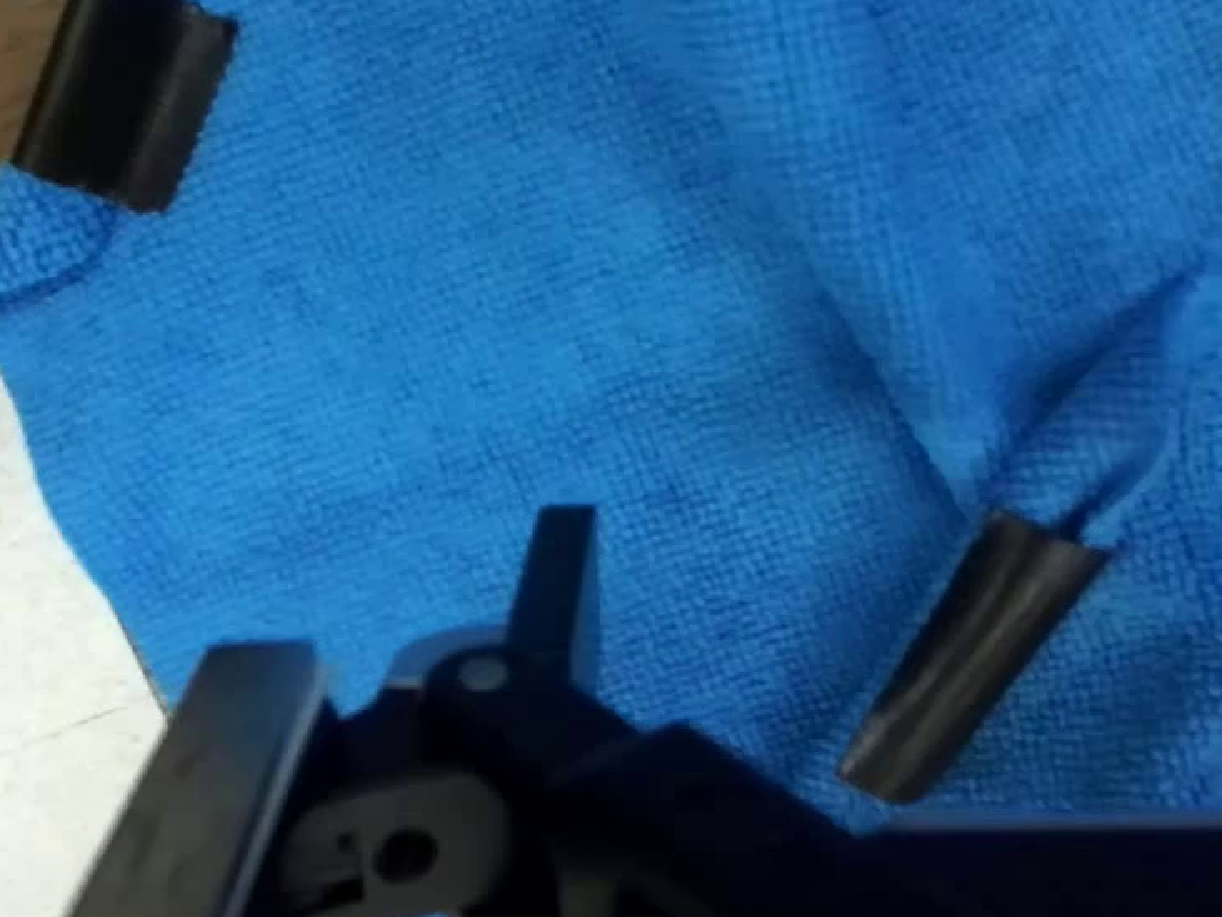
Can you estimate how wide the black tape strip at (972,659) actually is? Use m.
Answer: 0.015m
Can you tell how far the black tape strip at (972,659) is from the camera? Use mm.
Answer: 180mm
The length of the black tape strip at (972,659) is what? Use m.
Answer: 0.051m
